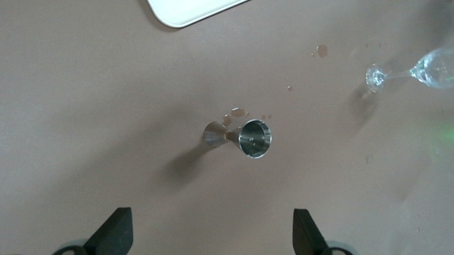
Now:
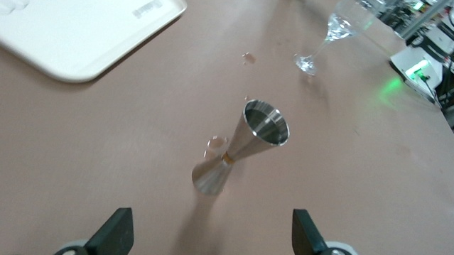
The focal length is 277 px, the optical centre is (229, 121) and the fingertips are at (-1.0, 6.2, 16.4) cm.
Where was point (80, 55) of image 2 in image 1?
[181, 2]
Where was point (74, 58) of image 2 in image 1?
[175, 3]
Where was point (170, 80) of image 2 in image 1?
[236, 47]
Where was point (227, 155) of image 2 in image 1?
[228, 134]
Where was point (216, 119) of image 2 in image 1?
[250, 95]
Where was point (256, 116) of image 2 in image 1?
[254, 129]
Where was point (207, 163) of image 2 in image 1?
[219, 127]
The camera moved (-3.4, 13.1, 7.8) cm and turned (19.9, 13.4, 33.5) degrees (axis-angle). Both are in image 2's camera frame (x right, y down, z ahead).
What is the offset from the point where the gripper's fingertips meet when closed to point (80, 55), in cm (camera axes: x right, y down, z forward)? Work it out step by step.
In image 1: (181, 2)
Lens distortion: small
Without the rotation = (181, 2) rotated by (-19.9, -13.4, -33.5) degrees = (85, 160)
Disparity in y = 160 - 55 = 105 px
Pixels from centre = 160 - 121 = 39 px
Depth = (focal length · move down - pixels from centre · move ahead) / disparity = (277 · 13.1 - 39 · 7.8) / 105 = (3628.7 - 304.2) / 105 = 3324.5 / 105 = 31.7 cm
Right of the camera ≈ -17.3 cm
Down from the camera ≈ -7.7 cm
From the fingertips = (right, down, depth) - fingertips = (-17.3, -7.7, 31.7) - (-1.0, 6.2, 16.4) = (-16.3, -13.9, 15.3) cm
If I closed now, would that point be between the fingertips? no
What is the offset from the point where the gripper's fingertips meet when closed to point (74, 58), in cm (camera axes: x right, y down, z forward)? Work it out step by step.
In image 1: (175, 3)
Lens distortion: small
Without the rotation = (175, 3) rotated by (-19.9, -13.4, -33.5) degrees = (80, 164)
Disparity in y = 164 - 58 = 106 px
Pixels from centre = 164 - 121 = 43 px
Depth = (focal length · move down - pixels from centre · move ahead) / disparity = (277 · 13.1 - 43 · 7.8) / 106 = (3628.7 - 335.4) / 106 = 3293.3 / 106 = 31.1 cm
Right of the camera ≈ -17.7 cm
Down from the camera ≈ -7.2 cm
From the fingertips = (right, down, depth) - fingertips = (-17.7, -7.2, 31.1) - (-1.0, 6.2, 16.4) = (-16.7, -13.4, 14.7) cm
If I closed now, would that point be between the fingertips? no
